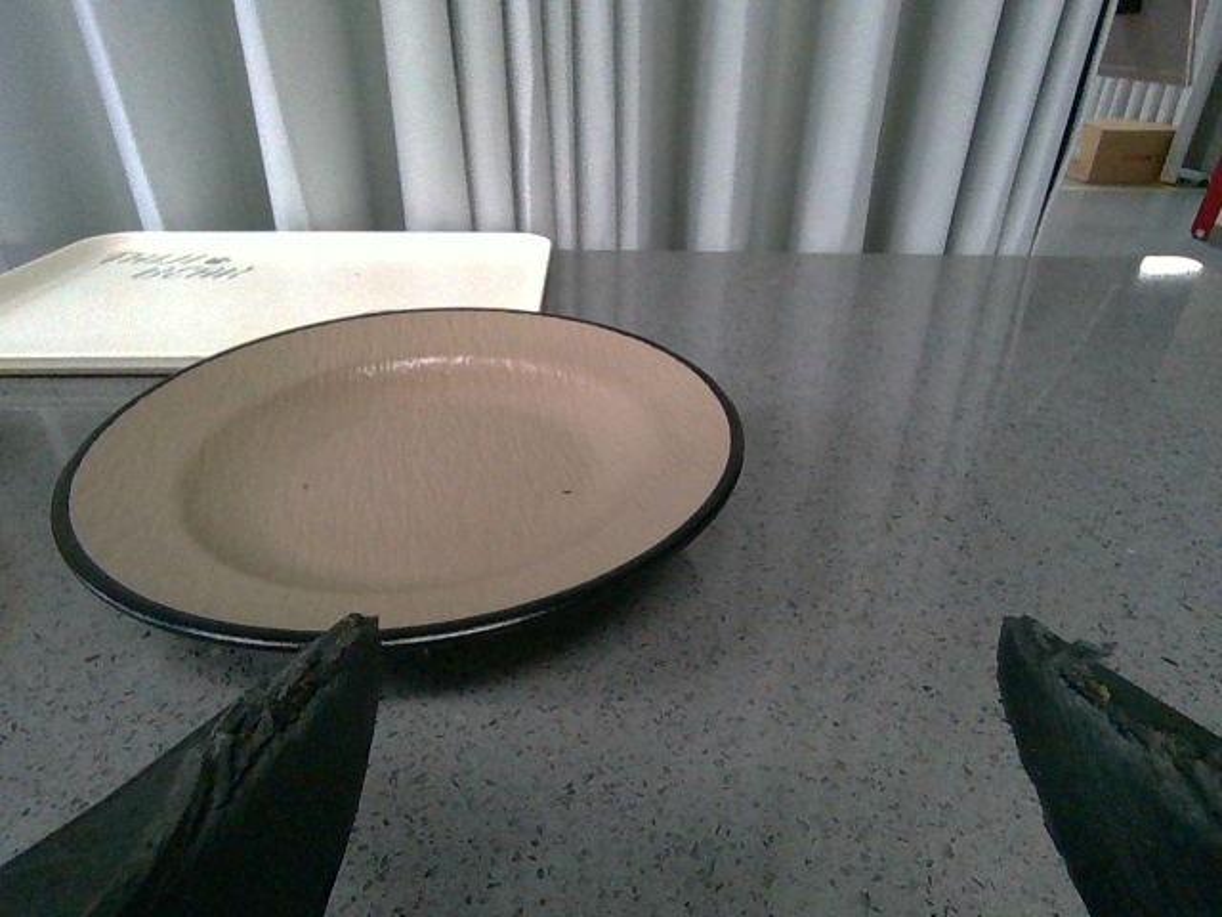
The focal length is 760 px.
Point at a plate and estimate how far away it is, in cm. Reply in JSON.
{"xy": [447, 472], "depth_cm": 29.1}
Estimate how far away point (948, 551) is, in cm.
28.8
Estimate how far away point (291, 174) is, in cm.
62.7
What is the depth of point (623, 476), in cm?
27.5
